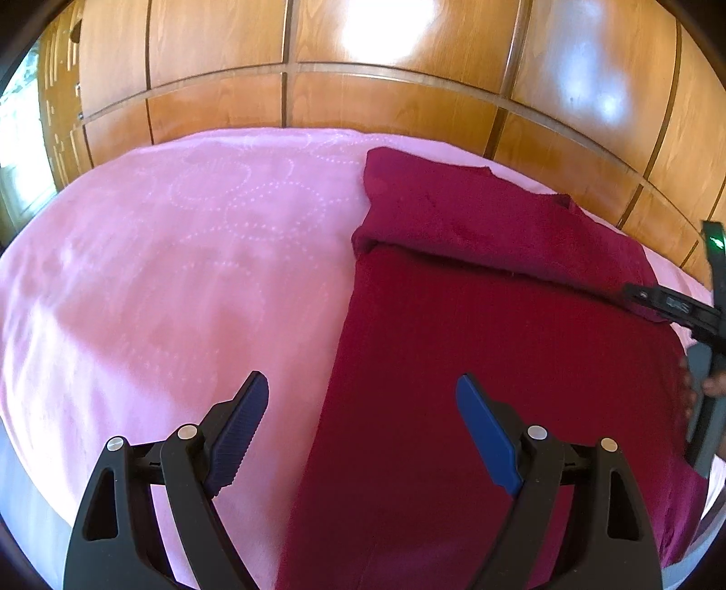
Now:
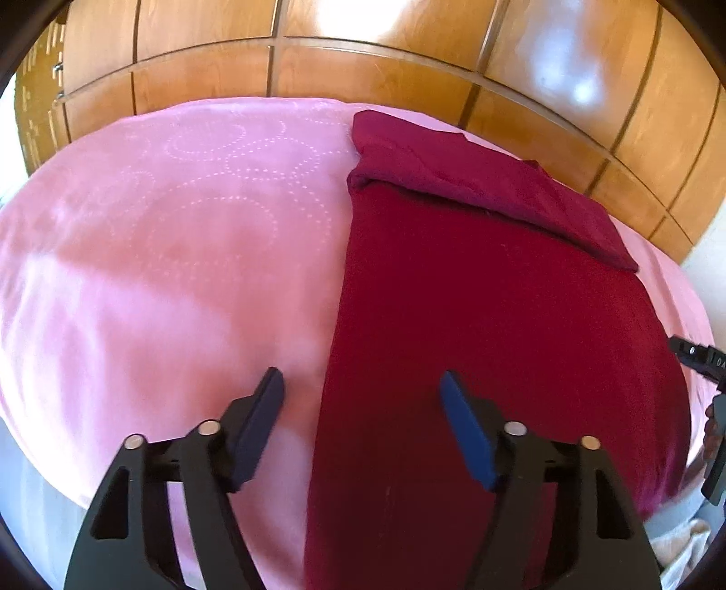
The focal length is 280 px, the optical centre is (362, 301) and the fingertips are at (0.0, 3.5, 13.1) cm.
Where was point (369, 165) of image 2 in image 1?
[376, 224]
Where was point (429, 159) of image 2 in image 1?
[446, 209]
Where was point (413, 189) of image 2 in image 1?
[425, 251]
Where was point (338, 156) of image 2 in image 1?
[346, 206]
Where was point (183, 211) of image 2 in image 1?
[175, 278]
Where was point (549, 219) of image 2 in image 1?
[580, 276]
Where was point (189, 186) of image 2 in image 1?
[185, 244]
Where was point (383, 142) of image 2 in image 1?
[395, 190]
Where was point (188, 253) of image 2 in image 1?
[170, 339]
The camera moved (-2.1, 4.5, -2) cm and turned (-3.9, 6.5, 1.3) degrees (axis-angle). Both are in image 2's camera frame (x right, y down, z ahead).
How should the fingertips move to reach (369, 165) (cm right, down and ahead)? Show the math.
Match in image 1: (376, 224)
Lens distortion: too large to triangulate
Depth by eye: about 23.1 cm
Right of the camera: about 0.7 cm
Down from the camera: about -12.2 cm
From the fingertips = (right, down, depth) - fingertips = (0.7, -12.2, 23.1) - (0.0, 3.5, 13.1) = (0.7, -15.7, 10.0) cm
Between the fingers? no
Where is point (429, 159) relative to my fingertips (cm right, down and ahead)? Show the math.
Match in image 1: (446, 209)
Lens distortion: too large to triangulate
Depth by eye: about 26.0 cm
Right of the camera: about 7.0 cm
Down from the camera: about -14.9 cm
From the fingertips = (right, down, depth) - fingertips = (7.0, -14.9, 26.0) - (0.0, 3.5, 13.1) = (7.0, -18.4, 12.9) cm
Between the fingers? no
